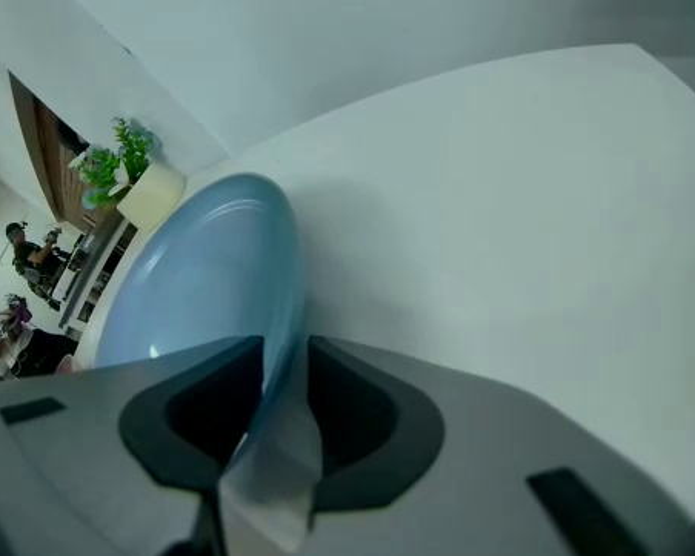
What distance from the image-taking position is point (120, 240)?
2.929 feet

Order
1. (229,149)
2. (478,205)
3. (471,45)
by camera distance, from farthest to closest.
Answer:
(229,149) > (471,45) > (478,205)

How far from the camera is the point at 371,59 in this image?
0.550 feet

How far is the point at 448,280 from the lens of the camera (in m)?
0.111

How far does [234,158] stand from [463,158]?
1.008 ft

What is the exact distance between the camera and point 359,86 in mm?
195

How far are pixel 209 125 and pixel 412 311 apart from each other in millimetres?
342

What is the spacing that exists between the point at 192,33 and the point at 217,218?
0.710ft

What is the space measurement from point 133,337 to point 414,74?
1.247 feet

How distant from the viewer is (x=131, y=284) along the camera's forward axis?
0.179 m

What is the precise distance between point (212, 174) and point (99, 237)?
1358 millimetres

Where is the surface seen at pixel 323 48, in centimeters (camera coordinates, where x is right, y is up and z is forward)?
(-1.1, 21.8, 15.8)

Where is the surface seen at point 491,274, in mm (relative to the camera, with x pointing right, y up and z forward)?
(65, 0, 103)

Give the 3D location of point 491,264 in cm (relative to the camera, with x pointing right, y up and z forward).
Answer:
(6.6, 0.4, 10.5)

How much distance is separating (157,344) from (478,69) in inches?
15.13

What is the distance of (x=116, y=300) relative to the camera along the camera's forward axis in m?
0.169

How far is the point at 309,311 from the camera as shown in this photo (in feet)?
0.443

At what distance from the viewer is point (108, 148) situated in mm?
222

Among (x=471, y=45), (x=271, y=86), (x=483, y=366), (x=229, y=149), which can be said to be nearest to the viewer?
(x=483, y=366)

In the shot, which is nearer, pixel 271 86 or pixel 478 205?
pixel 478 205

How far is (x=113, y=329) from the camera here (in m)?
0.159

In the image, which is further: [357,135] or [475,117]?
[357,135]
